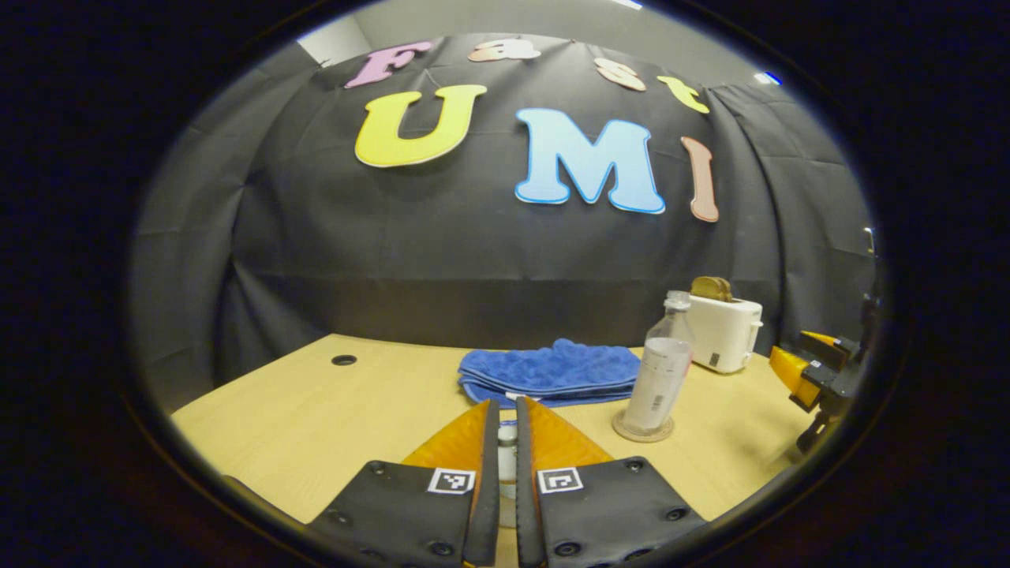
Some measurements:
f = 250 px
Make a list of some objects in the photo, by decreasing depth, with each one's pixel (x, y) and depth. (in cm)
1. blue letter M: [621, 146]; 50.5 cm
2. yellow letter U: [379, 143]; 47.1 cm
3. blue towel: [567, 372]; 40.0 cm
4. clear plastic bottle: [667, 358]; 21.0 cm

